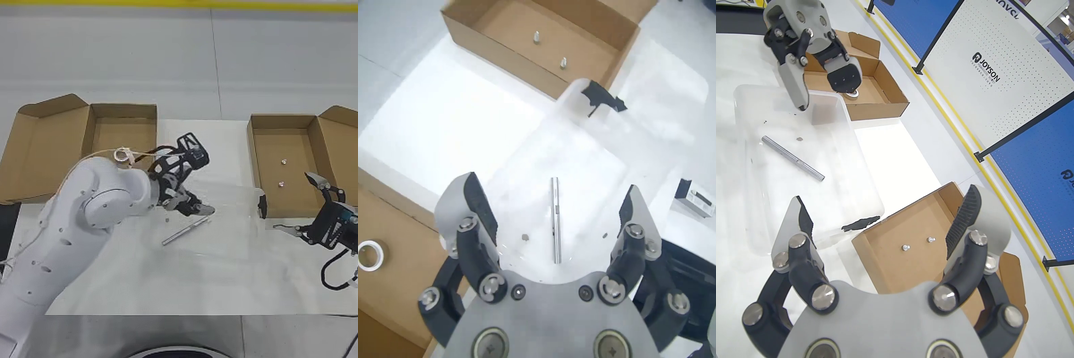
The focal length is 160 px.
Relative to the camera, the rod at pixel x=555, y=220 is deeper than the black scrap at pixel x=602, y=98 by 0.052 metres.
The estimated depth of the point at x=579, y=18 from the camera is 0.347 metres.
Comparing how far the point at x=523, y=17 and the point at x=409, y=143 are from the camera, the nearer is the point at x=409, y=143.
Measured from the camera, the point at x=514, y=70 is 0.321 metres away.
The depth of the point at x=586, y=355 is 0.042 metres.
Measured from the camera, the point at x=622, y=68 is 0.368 metres away.
Along the camera's viewing axis, the point at x=709, y=267 is 0.594 metres out.
